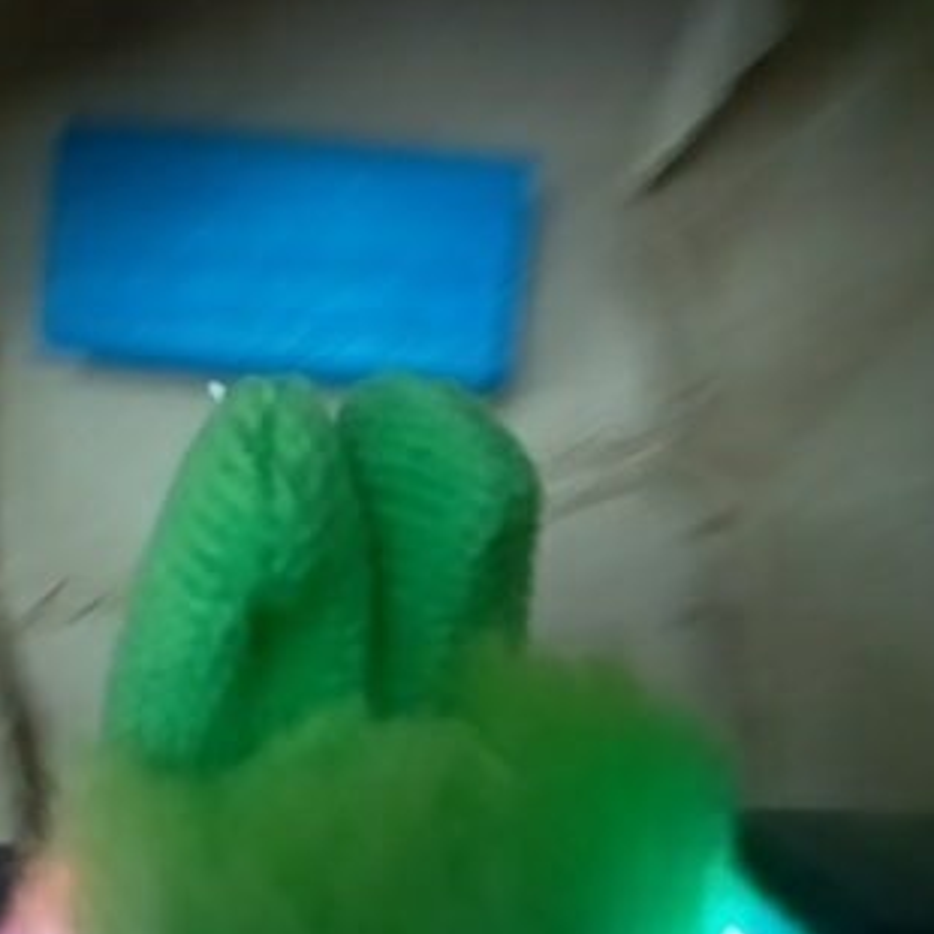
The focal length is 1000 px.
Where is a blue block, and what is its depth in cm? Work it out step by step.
Pixel: (224, 254)
Edges: (51, 238), (522, 281)
Span in pixels = √((522 − 51)² + (281 − 238)²) = 473 px
Actual span ≈ 6.1 cm
Depth = focal length × actual span / span in pixels = 1000 × 6.1 / 473 = 12.9 cm
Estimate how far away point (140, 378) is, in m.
0.142
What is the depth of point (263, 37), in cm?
13.7
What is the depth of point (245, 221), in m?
0.127
